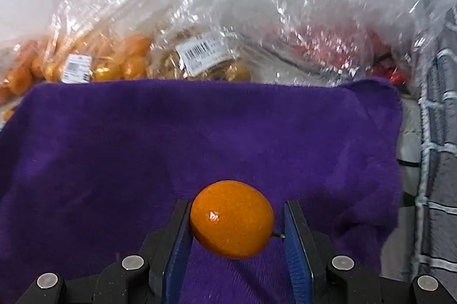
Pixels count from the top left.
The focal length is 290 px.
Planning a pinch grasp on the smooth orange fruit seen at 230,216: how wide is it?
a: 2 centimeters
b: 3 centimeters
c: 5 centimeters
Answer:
b
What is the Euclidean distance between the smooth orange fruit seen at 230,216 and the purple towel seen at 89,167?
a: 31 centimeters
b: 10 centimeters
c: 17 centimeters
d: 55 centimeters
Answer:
c
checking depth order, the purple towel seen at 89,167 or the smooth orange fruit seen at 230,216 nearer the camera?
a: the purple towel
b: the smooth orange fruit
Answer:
b
